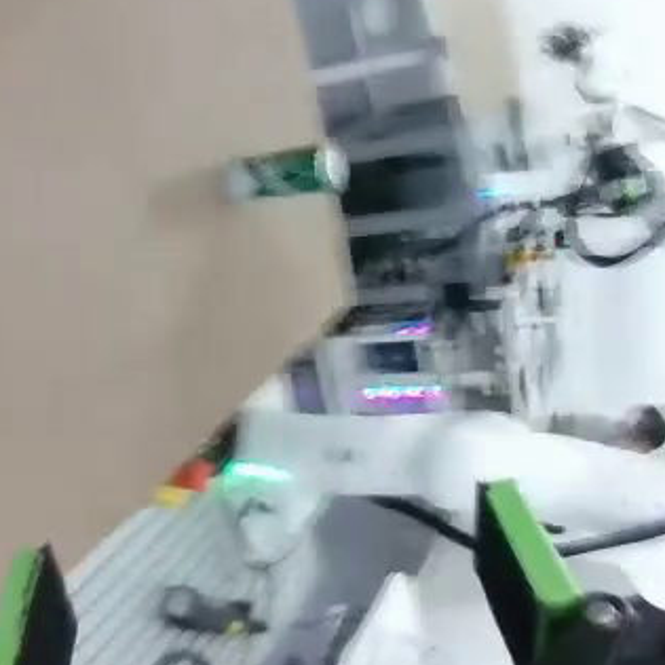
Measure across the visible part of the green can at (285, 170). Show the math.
Real size ≈ 14.1 cm
Endpoints: (225, 175), (348, 166)
Size in pixels = √((348 − 225)² + (175 − 166)²) = 123 px
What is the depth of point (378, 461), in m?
0.95
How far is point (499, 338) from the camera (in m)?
2.79
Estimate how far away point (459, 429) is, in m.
0.89
